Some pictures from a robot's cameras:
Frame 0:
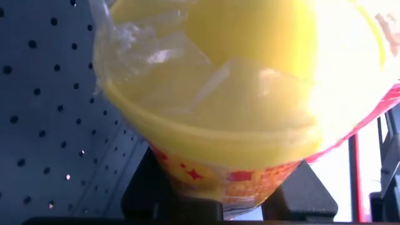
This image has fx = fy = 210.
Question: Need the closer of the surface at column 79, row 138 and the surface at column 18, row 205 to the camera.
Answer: The surface at column 18, row 205.

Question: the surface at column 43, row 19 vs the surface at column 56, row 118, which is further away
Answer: The surface at column 56, row 118.

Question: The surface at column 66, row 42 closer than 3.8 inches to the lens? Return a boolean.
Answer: False

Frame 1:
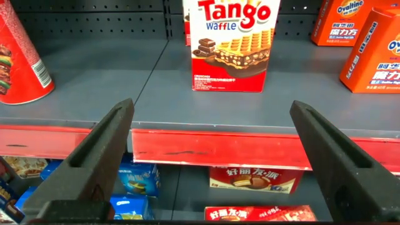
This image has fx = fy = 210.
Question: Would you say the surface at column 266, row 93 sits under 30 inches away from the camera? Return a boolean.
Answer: True

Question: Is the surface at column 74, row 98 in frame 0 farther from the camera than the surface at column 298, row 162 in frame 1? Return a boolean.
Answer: False

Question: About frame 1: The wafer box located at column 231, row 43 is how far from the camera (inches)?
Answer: About 9.7 inches.

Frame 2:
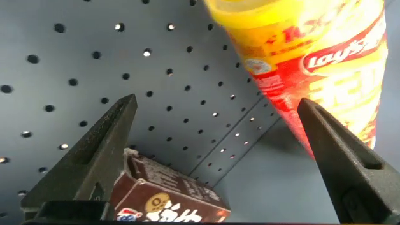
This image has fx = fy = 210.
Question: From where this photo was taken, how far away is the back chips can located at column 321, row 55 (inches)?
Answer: About 4.0 inches.

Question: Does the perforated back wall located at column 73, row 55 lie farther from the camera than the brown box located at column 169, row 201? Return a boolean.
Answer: False

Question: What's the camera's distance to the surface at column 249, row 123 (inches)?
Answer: About 9.8 inches.

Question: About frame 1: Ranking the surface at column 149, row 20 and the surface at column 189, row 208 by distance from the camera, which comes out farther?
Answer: The surface at column 189, row 208.

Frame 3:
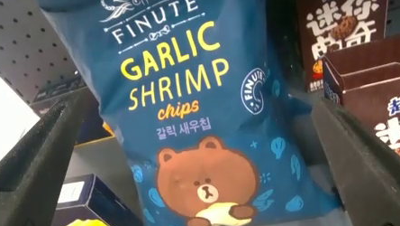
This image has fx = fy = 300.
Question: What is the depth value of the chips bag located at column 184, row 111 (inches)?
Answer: About 8.8 inches.

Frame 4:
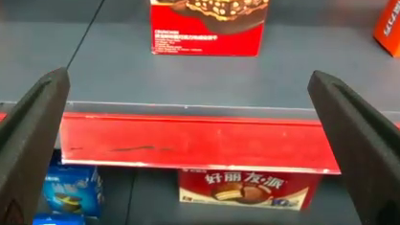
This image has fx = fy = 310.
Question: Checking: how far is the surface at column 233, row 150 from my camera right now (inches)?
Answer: About 9.4 inches.

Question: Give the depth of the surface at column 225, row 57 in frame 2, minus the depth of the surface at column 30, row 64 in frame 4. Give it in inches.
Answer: -2.9 inches.

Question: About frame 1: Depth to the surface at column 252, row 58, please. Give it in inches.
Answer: About 10.0 inches.

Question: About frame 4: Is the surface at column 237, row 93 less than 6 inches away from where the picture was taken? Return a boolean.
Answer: False

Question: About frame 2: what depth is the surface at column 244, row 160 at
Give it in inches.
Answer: About 10.8 inches.

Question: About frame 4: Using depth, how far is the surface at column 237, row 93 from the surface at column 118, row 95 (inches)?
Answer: About 3.6 inches.

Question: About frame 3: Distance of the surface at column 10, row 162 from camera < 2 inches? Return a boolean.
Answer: False

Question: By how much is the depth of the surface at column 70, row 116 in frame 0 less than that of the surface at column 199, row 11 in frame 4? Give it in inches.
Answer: 3.1 inches.

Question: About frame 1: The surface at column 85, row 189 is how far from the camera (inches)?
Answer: About 2.6 inches.

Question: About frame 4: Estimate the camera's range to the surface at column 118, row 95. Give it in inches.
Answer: About 9.4 inches.

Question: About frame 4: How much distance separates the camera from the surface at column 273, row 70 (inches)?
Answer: About 10.8 inches.

